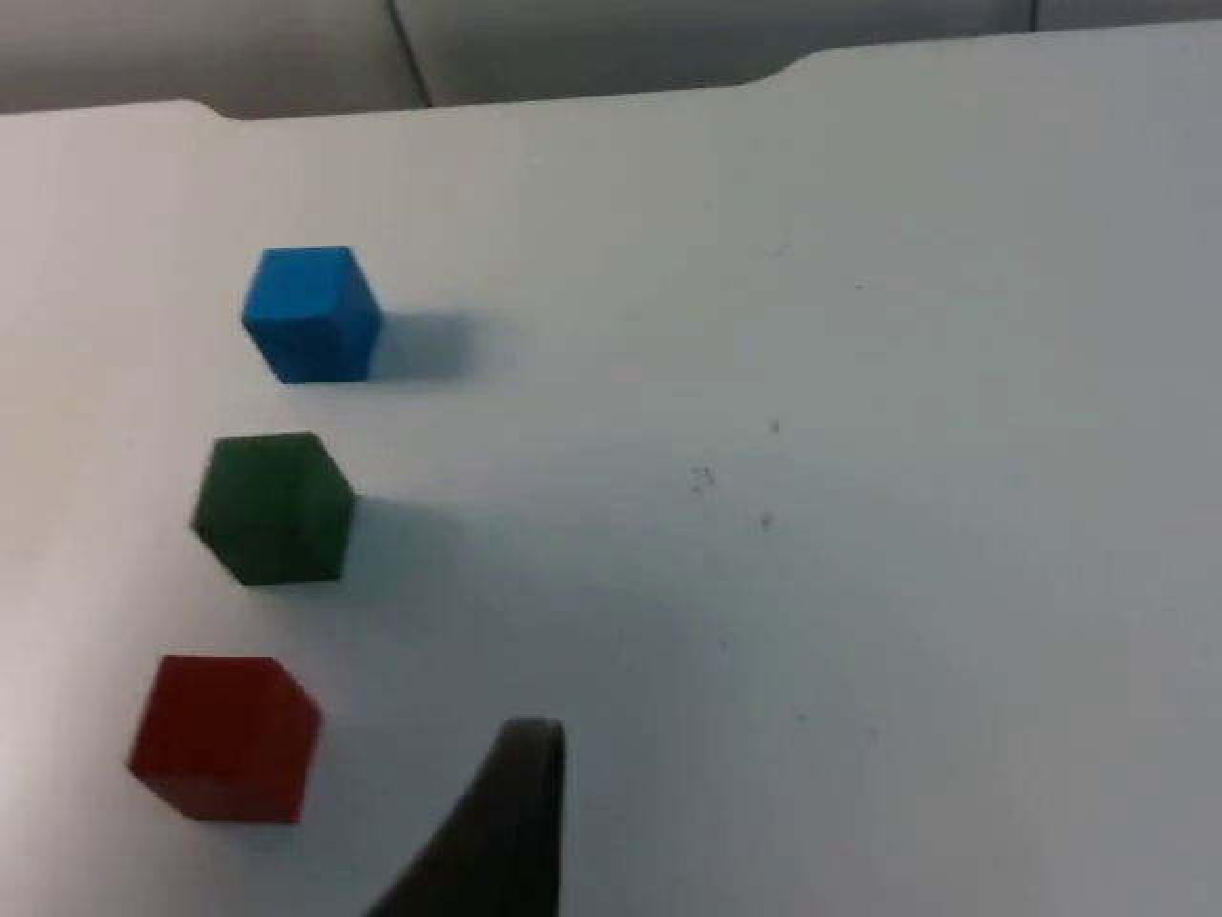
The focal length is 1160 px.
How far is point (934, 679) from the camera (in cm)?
45.8
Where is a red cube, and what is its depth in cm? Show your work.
Position in the image: (226, 736)
Edges: (144, 718), (310, 757)
Size in the image = sqrt((310 - 144)**2 + (757 - 718)**2) = 171 px
Actual size ~ 6.6 cm
Depth = focal length * actual size / size in the image = 1160 * 6.6 / 171 = 44.8 cm
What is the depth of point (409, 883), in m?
0.086
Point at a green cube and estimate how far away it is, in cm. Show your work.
Position in the image: (277, 501)
Edges: (193, 515), (354, 503)
Size in the image = sqrt((354 - 193)**2 + (515 - 503)**2) = 161 px
Actual size ~ 7.6 cm
Depth = focal length * actual size / size in the image = 1160 * 7.6 / 161 = 54.8 cm
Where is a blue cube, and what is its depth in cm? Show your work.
Position in the image: (312, 316)
Edges: (243, 317), (378, 313)
Size in the image = sqrt((378 - 243)**2 + (317 - 313)**2) = 135 px
Actual size ~ 7.2 cm
Depth = focal length * actual size / size in the image = 1160 * 7.2 / 135 = 61.9 cm
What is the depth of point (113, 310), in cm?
68.4
